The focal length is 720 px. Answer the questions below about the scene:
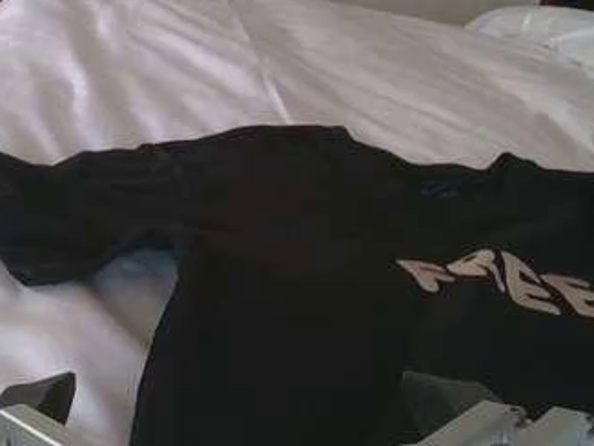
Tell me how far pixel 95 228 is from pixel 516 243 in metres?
0.31

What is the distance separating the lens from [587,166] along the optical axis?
796 millimetres

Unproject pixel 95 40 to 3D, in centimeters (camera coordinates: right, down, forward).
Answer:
(-25.9, -23.5, 90.0)

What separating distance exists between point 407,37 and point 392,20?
0.623ft

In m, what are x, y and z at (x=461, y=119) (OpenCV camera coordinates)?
(0.187, -0.120, 0.858)

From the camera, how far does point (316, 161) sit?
1.983ft

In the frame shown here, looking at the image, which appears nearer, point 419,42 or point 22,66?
point 22,66

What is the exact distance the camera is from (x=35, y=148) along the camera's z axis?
1.749 feet

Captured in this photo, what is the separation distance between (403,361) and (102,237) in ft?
0.59

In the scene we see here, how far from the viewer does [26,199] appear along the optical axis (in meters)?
0.42

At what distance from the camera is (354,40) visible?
1.15 metres

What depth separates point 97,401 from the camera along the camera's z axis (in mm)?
293

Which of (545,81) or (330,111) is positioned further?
(545,81)

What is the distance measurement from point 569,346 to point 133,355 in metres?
0.26

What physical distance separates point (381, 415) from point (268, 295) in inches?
3.70

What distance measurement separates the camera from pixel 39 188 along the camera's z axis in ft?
1.47

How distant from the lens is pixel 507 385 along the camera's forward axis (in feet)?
1.25

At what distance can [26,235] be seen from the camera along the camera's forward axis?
382 mm

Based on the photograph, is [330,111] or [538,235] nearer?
[538,235]

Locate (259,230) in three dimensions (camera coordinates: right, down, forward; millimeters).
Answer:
(-25, 5, 473)

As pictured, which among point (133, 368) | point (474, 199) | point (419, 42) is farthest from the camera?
point (419, 42)

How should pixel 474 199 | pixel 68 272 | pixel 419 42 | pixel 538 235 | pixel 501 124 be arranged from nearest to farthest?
pixel 68 272
pixel 538 235
pixel 474 199
pixel 501 124
pixel 419 42

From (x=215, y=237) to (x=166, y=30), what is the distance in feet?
2.03
